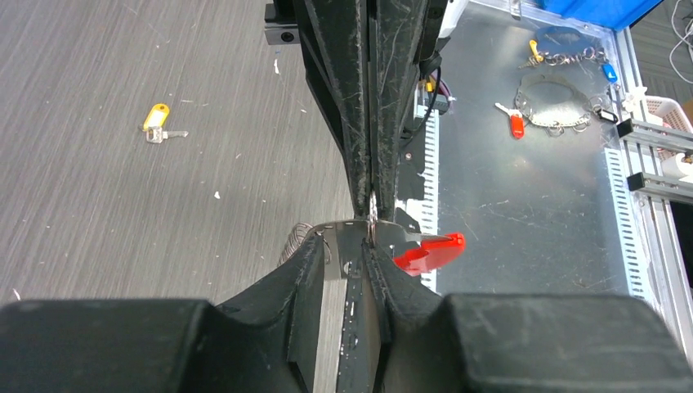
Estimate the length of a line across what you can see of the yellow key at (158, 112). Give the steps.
Physical span ≈ 4.1 cm
Endpoints: (150, 128), (164, 104)
Apparent span = √((164 - 150)² + (128 - 104)²) = 28 px
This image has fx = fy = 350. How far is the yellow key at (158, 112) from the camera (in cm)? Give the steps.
Depth = focal length × physical span / apparent span = 350 × 4.1 / 28 = 51.2 cm
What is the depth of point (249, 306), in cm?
7.6
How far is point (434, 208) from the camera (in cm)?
54.0
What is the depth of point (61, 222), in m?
0.43
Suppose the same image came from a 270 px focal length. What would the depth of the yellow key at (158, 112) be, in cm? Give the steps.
Depth = focal length × physical span / apparent span = 270 × 4.1 / 28 = 39.5 cm
